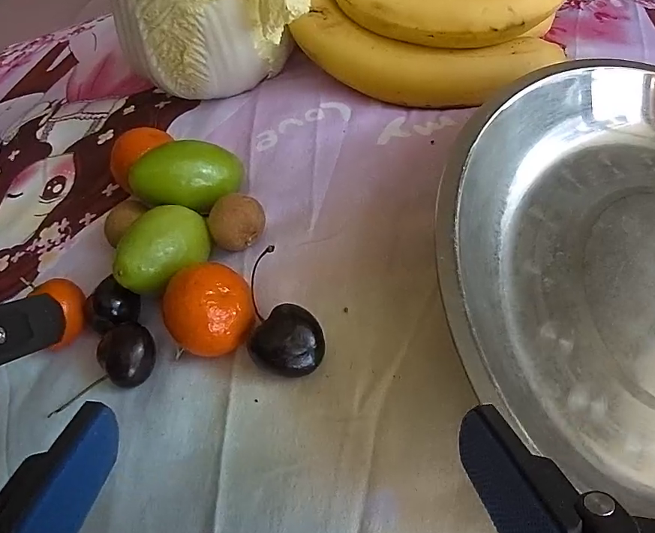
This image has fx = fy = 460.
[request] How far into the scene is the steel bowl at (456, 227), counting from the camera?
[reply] 6.3 in
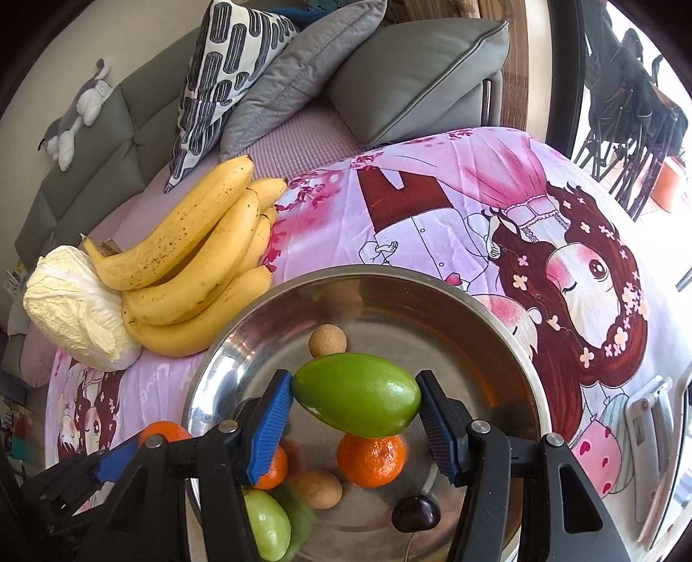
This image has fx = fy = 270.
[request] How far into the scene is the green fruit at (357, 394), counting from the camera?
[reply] 3.9 in
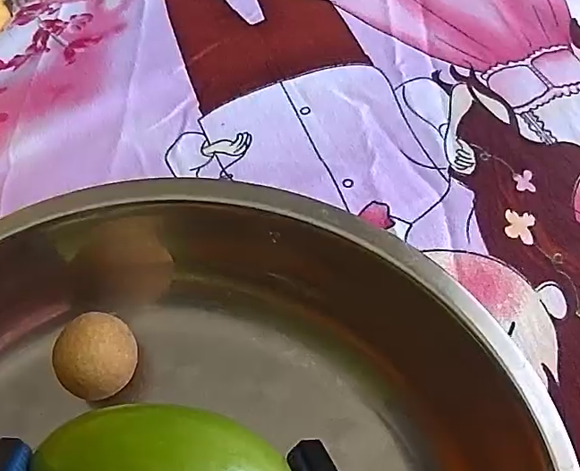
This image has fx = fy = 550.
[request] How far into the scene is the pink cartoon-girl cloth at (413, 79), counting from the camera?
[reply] 9.1 in
